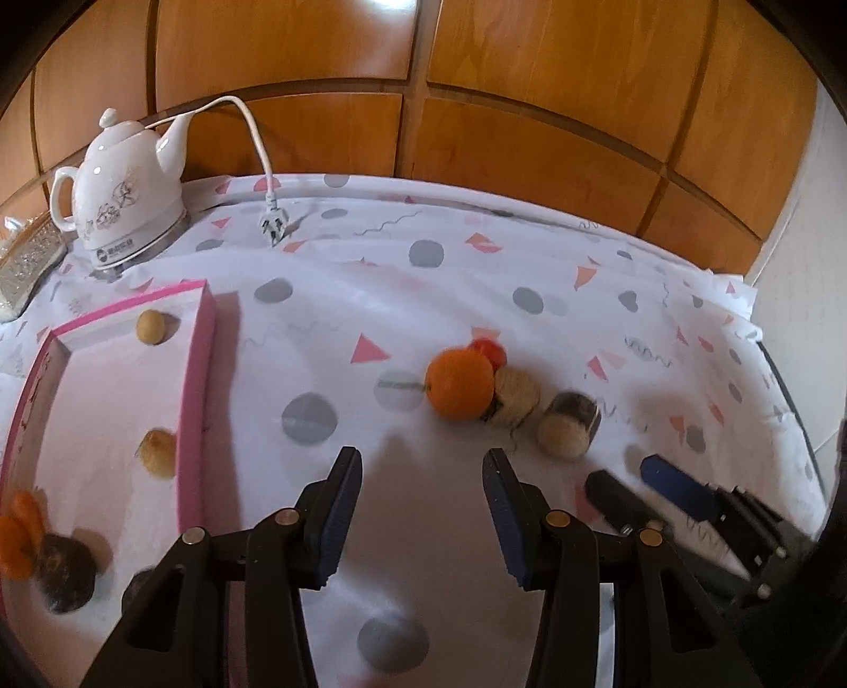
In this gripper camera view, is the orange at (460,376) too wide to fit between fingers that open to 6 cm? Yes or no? no
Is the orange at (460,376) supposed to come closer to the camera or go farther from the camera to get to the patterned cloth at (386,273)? farther
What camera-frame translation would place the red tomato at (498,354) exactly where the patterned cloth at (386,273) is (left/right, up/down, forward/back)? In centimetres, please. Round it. left by 8 cm, up by 7 cm, forward by 6 cm
